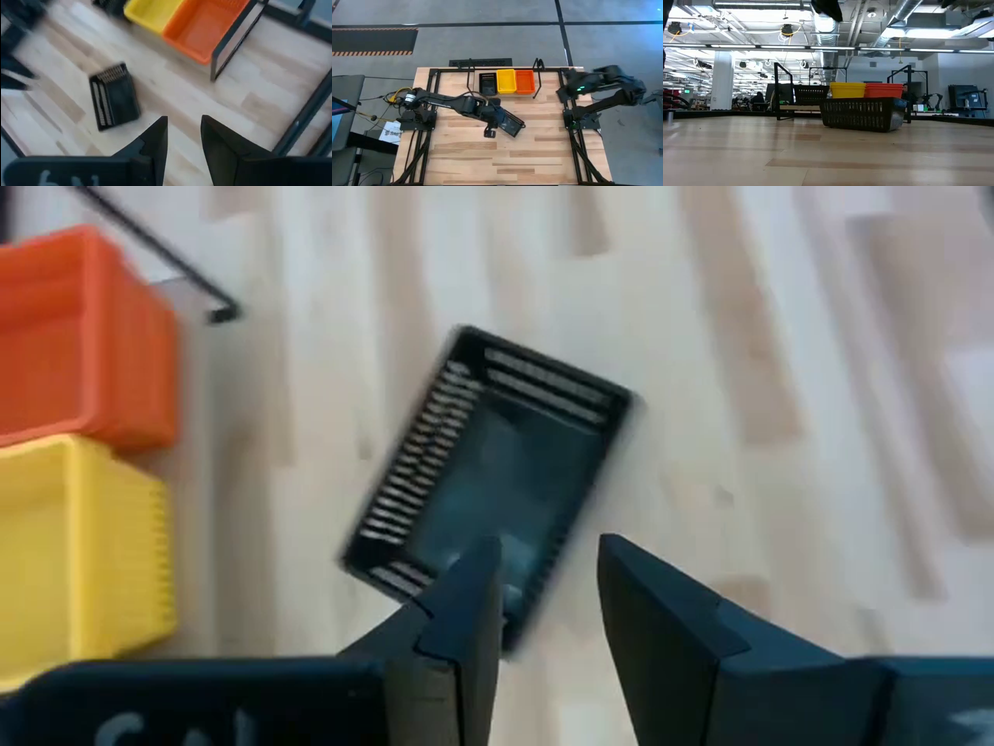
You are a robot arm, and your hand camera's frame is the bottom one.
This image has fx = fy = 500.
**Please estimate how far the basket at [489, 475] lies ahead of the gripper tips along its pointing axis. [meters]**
Approx. 0.213 m.

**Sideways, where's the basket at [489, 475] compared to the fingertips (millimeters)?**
19 mm to the left.

